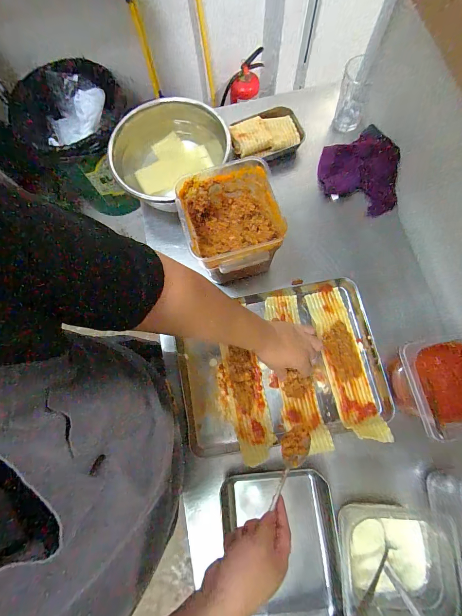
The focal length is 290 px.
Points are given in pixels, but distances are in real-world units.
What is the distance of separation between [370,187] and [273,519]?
0.680 metres

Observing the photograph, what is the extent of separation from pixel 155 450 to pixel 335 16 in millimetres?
1677

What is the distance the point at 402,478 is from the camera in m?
0.549

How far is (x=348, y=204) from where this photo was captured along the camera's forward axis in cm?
69.7

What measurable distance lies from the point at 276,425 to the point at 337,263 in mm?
420

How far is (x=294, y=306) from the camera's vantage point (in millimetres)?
640

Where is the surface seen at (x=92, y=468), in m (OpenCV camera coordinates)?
(-0.105, 0.122, 0.222)

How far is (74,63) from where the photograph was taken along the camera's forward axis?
3.811 ft

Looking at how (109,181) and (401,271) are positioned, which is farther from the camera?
(109,181)

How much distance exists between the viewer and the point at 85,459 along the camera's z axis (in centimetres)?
22.0

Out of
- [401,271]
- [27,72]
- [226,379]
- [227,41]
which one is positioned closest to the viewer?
[226,379]

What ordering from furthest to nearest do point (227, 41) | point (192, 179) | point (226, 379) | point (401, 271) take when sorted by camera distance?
1. point (227, 41)
2. point (401, 271)
3. point (226, 379)
4. point (192, 179)

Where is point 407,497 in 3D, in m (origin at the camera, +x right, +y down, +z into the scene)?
(0.319, 0.343, 0.528)

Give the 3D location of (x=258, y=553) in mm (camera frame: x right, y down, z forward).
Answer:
(34, 296, 351)

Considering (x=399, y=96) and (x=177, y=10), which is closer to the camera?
(x=399, y=96)

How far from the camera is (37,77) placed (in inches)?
43.82

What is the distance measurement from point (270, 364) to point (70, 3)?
1416 millimetres

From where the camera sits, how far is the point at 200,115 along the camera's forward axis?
0.681 m

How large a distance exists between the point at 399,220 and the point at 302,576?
753 millimetres

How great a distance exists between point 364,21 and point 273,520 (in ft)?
5.714

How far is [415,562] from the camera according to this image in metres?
0.481

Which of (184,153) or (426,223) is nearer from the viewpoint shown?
(426,223)

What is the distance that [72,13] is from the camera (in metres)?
1.048
